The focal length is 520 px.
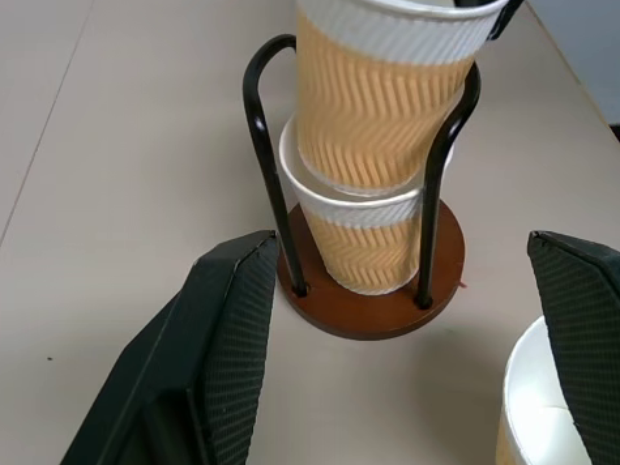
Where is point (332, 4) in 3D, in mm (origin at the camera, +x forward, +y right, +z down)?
(149, 7, -68)

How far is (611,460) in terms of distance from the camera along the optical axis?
7.3 cm

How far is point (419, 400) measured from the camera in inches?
9.54

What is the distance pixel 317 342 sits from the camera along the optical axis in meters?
0.266

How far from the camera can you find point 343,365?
10.14 inches

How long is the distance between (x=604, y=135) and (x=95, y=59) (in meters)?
0.391

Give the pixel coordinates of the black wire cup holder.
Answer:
(428,218)

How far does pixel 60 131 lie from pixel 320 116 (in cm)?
26.7

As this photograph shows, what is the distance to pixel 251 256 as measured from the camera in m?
0.087

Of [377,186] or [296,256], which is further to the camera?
[296,256]

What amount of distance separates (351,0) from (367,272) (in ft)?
0.434

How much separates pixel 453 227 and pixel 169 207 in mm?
173

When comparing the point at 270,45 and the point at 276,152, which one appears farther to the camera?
the point at 276,152

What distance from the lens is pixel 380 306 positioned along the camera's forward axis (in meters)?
0.263

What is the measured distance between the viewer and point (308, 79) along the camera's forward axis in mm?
180

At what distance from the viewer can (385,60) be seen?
15.4cm

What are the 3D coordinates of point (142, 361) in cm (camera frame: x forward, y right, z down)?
(6.7, -2.1, 1.6)

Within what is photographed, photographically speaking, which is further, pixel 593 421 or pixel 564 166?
pixel 564 166
